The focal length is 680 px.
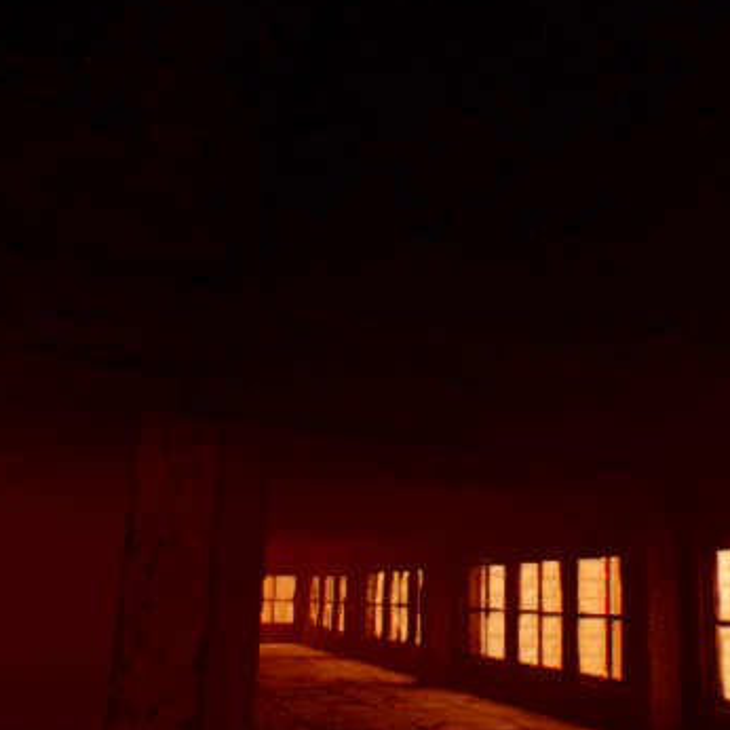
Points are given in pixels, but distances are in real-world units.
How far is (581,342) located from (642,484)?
368cm

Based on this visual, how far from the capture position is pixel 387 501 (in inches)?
352

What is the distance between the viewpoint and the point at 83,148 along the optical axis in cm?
227

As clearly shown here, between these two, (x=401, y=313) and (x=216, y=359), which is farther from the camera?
(x=216, y=359)

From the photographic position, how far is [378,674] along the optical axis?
452 inches

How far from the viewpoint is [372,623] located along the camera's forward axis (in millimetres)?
14980

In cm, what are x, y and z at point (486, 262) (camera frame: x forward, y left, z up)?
(268, -48, 38)

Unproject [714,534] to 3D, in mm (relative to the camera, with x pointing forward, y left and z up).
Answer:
(5977, -3331, -1605)

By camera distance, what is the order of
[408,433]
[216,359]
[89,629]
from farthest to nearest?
1. [89,629]
2. [408,433]
3. [216,359]

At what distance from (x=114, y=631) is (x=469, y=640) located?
5240 millimetres

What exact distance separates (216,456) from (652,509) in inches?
166

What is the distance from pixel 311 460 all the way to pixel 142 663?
189cm

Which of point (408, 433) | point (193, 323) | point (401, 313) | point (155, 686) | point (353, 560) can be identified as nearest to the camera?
point (401, 313)

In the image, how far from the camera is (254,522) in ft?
16.6

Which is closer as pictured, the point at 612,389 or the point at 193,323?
the point at 193,323

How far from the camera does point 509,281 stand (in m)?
2.82

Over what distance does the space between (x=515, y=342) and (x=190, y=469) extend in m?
2.75

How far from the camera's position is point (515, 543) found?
921cm

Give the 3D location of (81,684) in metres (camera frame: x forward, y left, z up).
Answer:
(8.60, 3.68, -4.18)

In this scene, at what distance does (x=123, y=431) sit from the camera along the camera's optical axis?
18.9 feet

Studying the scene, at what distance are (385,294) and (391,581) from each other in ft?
38.4

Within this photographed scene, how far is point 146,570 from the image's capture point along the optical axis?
4.72 meters

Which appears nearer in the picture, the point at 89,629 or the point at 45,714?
the point at 45,714
